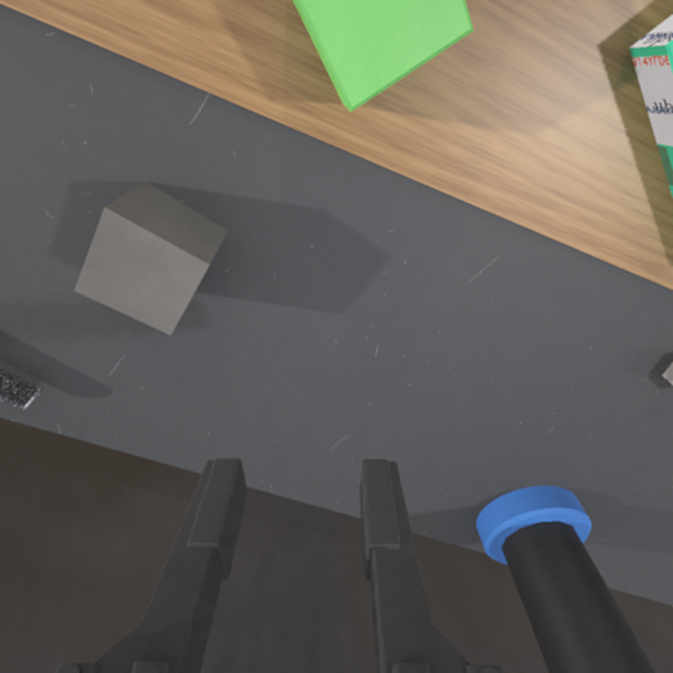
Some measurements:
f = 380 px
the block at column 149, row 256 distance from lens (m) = 0.150
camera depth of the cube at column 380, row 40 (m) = 0.113
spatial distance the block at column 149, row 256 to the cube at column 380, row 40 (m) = 0.109
